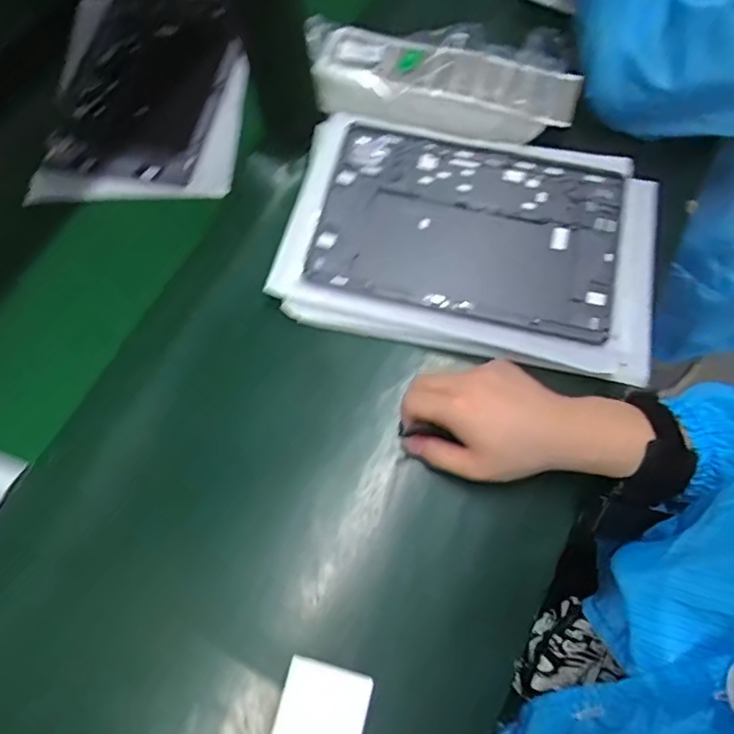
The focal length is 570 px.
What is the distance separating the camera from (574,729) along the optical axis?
1.063 ft

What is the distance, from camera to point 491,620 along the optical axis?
397 millimetres

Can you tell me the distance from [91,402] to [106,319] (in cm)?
8.8

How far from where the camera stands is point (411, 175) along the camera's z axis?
1.707 feet

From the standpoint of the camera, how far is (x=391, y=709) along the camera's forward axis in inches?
14.91

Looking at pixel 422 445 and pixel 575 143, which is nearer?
pixel 422 445

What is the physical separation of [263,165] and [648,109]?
0.354m

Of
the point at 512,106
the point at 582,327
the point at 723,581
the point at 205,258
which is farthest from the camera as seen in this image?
the point at 205,258

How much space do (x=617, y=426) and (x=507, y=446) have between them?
2.93 inches

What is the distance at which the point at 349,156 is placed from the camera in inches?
20.60

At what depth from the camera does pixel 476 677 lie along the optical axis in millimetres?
382

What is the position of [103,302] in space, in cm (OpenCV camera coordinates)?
(-27.0, -6.6, 58.3)

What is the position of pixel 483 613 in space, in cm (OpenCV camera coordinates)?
(8.2, 17.3, 39.9)

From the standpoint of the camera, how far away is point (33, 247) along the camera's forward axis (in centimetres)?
56.8

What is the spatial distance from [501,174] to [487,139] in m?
0.036

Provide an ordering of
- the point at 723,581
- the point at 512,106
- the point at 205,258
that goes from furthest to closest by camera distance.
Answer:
the point at 205,258, the point at 512,106, the point at 723,581

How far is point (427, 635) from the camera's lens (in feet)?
1.289

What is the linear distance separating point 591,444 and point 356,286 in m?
0.220

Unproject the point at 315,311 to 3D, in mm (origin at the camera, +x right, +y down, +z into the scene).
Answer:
(-43, -46, 476)

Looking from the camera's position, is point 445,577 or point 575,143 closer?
point 445,577

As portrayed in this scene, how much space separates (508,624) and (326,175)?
0.393 metres

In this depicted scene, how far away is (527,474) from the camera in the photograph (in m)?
0.408

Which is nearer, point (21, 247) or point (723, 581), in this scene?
point (723, 581)
